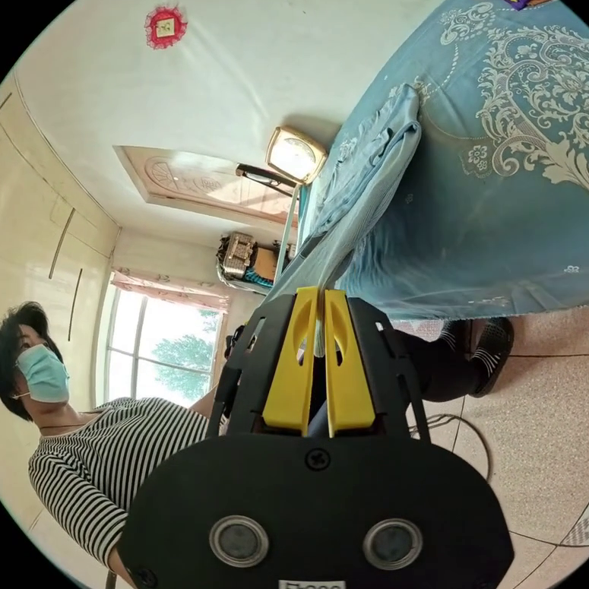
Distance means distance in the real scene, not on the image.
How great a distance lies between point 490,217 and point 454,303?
0.802ft

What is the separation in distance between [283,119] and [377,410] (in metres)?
1.425

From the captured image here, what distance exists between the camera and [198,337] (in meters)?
3.345

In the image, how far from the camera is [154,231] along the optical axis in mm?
3002

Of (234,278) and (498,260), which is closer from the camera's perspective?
(498,260)

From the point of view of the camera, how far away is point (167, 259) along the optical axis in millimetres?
3154

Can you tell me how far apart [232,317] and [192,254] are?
1220 mm

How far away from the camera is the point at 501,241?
179 millimetres

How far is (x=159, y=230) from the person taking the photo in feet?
9.682

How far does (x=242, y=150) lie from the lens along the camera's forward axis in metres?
1.306

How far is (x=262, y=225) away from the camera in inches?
98.30

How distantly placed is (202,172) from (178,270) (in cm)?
191.4

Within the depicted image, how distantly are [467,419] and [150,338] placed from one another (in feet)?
13.492

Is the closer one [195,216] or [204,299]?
[195,216]

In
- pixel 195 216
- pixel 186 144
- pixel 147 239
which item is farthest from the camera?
pixel 147 239

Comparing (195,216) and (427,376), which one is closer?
(427,376)

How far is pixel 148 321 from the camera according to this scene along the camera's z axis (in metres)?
3.216

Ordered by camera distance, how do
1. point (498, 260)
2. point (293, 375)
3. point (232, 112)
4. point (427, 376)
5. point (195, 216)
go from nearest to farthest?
point (293, 375) < point (498, 260) < point (427, 376) < point (232, 112) < point (195, 216)

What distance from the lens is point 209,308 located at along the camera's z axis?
10.430ft

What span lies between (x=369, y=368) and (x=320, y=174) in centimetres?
137.3

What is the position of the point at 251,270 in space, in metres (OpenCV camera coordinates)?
(-0.564, -0.309, 2.779)

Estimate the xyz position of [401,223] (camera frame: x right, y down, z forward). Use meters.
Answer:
(0.212, -0.143, 0.377)

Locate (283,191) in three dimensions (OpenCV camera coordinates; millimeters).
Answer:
(-105, -869, 1697)
